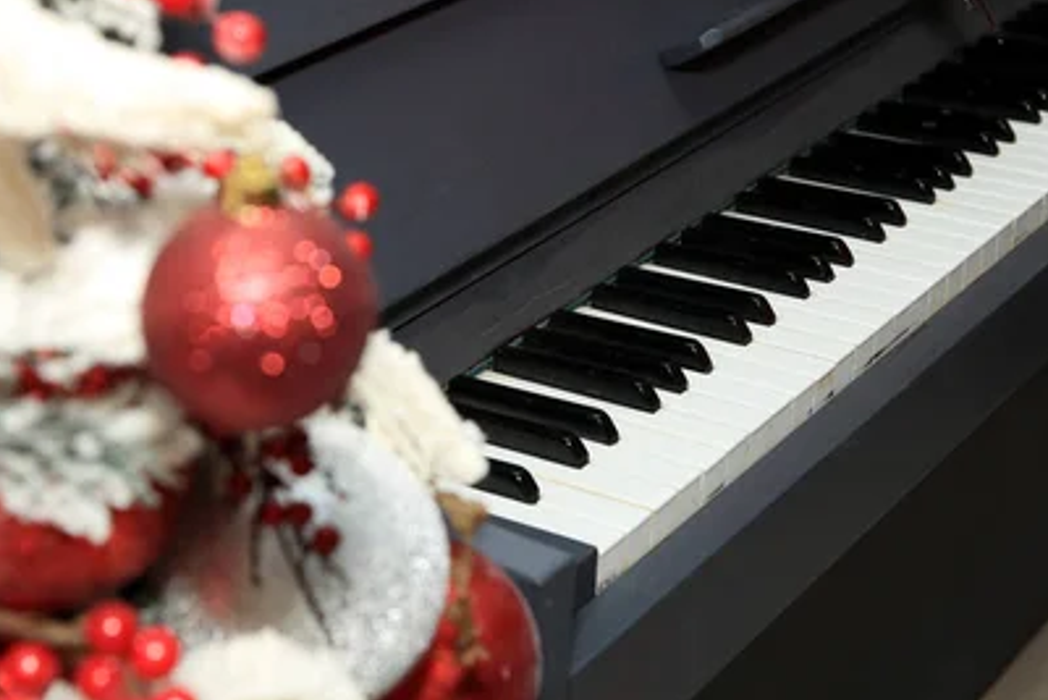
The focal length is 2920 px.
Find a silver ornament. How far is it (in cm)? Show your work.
Pixel: (313, 588)
Edge pixels: (163, 593), (446, 544)
Span in the image = √((446 − 163)² + (593 − 544)²) = 287 px
Actual span ≈ 9.5 cm
Distance from the camera = focal length × actual span / span in the image = 2920 × 9.5 / 287 = 96.7 cm
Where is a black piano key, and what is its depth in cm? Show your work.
Pixel: (535, 410)
Edge pixels: (446, 386), (619, 431)
Span in the image = √((619 − 446)² + (431 − 386)²) = 179 px
Actual span ≈ 8.5 cm
Distance from the camera = focal length × actual span / span in the image = 2920 × 8.5 / 179 = 138.7 cm
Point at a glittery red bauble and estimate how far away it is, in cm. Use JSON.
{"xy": [1, 533], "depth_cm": 87.4}
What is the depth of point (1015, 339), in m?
1.589
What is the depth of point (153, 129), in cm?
84.4
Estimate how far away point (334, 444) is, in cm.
98.9
